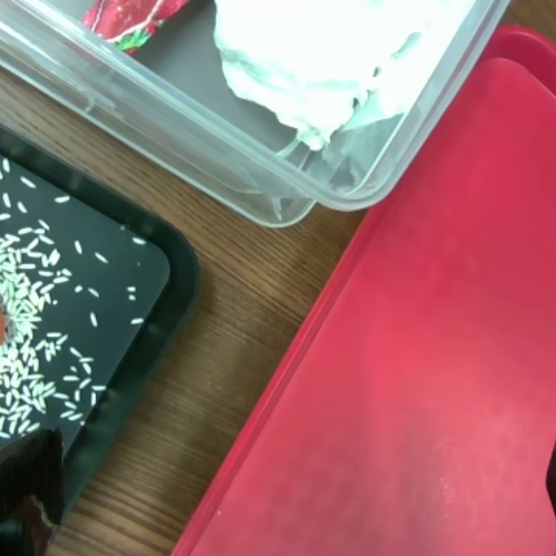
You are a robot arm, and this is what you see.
The red tray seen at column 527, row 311 — how far ahead of the fingertips along the approach axis, in metres? Just the number. 0.214
Test item: indicate whether the red tray is located left or right of the gripper. right
